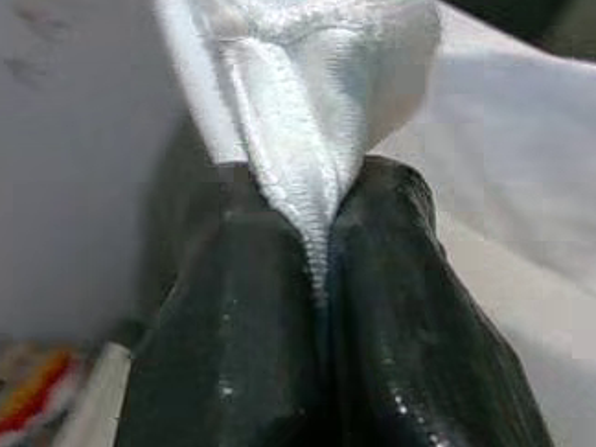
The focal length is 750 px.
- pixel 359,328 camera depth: 6.5 cm
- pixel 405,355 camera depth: 6.1 cm
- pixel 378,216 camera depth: 7.4 cm
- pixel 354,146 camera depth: 8.4 cm
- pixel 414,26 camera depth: 10.1 cm
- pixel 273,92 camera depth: 8.9 cm
